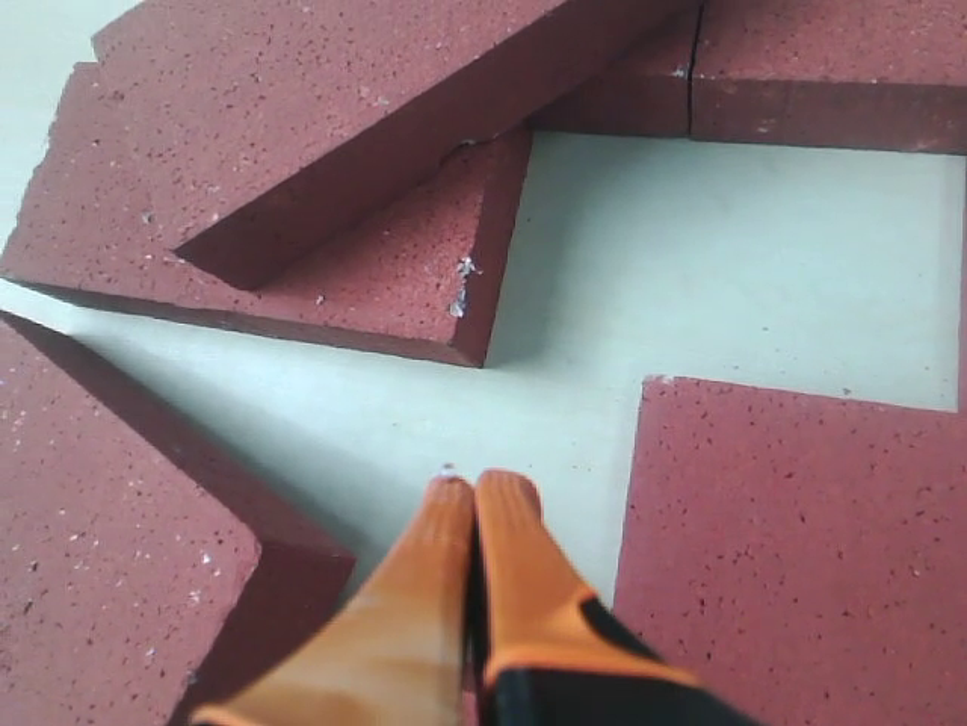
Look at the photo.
How far forward along the approach axis does the flat brick located at x=380, y=289 sit relative to the gripper's fingertips? Tell me briefly.
Answer:
Still 0.193 m.
Determine whether the gripper is lined up with the flat brick located at x=380, y=289 to a tolerance of 0.02 m. (Y/N)
Answer:
N
